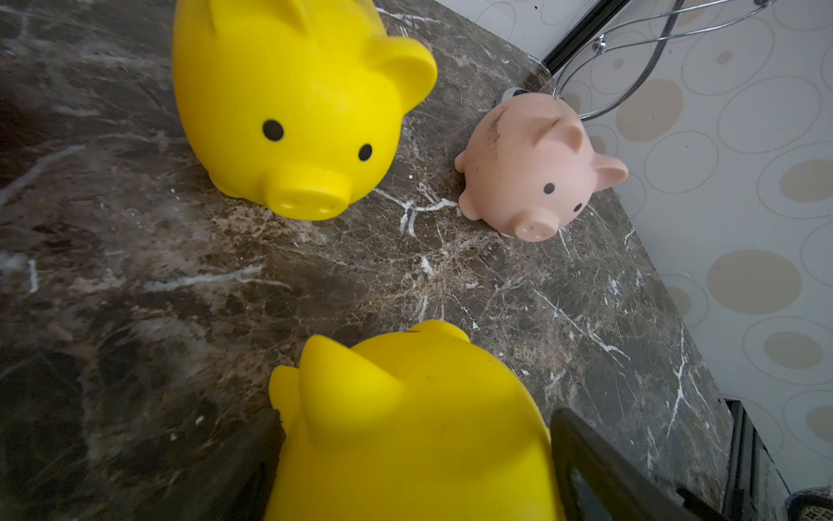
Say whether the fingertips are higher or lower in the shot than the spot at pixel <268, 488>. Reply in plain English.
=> In the shot, the fingertips appear higher than the spot at pixel <268, 488>.
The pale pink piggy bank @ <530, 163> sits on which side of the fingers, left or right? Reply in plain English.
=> To bring the tool in line with the pale pink piggy bank @ <530, 163>, nudge it right.
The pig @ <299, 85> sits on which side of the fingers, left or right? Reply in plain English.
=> To bring the tool in line with the pig @ <299, 85>, nudge it left.
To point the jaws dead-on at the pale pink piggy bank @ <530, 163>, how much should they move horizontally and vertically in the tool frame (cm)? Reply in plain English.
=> The alignment correction needed for the pale pink piggy bank @ <530, 163> in the gripper frame is 8.5 centimeters right and 5.1 centimeters up.
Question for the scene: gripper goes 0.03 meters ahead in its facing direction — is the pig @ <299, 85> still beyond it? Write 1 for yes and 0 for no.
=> 1
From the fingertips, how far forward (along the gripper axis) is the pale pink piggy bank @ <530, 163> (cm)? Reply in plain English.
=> Only counting the approach direction, the pale pink piggy bank @ <530, 163> is forward of the fingertip plane by 15.6 centimeters.
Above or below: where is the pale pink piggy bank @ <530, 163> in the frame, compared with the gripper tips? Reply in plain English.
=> In the frame, the pale pink piggy bank @ <530, 163> is above the gripper tips.
